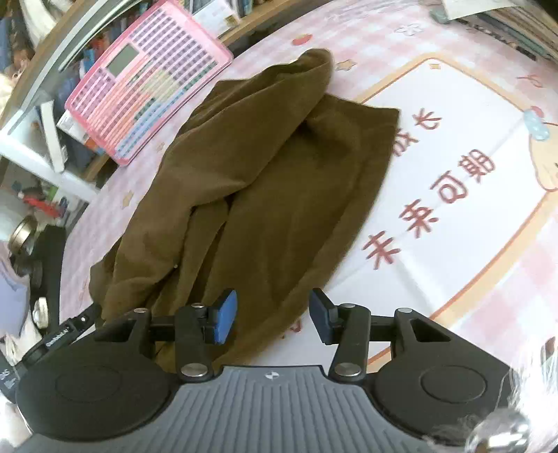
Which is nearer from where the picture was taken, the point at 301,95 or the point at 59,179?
the point at 301,95

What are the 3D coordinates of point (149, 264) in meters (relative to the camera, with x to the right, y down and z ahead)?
(-0.121, 0.032, 0.242)

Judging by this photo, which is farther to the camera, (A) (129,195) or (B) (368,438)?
(A) (129,195)

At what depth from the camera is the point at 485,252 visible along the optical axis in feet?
0.43

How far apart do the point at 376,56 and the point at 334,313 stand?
1.001 ft

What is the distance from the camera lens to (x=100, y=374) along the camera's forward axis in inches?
1.84

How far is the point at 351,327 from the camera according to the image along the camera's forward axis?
0.08 meters

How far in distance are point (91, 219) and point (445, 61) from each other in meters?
0.69

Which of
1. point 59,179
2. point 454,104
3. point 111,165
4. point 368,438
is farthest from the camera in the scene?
point 111,165

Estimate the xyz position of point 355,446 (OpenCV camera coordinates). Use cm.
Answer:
(1.5, 3.8, 3.3)

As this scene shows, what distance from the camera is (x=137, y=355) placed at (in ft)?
0.19

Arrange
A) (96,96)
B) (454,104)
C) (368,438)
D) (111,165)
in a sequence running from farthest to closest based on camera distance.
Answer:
(111,165) > (96,96) > (454,104) > (368,438)

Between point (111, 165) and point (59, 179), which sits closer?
point (59, 179)

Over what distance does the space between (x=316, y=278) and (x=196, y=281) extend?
11.7 centimetres

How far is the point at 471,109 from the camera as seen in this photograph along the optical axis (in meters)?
0.17

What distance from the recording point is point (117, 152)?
0.45m

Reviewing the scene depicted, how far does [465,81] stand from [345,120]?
0.15m

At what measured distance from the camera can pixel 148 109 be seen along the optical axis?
42.7 centimetres

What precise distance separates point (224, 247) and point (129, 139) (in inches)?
14.89

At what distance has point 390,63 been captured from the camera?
23.2cm

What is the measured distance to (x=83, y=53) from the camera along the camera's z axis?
34.4 centimetres

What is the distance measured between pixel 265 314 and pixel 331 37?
0.39m

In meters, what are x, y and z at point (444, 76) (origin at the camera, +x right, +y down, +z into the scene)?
(0.181, -0.163, 0.190)
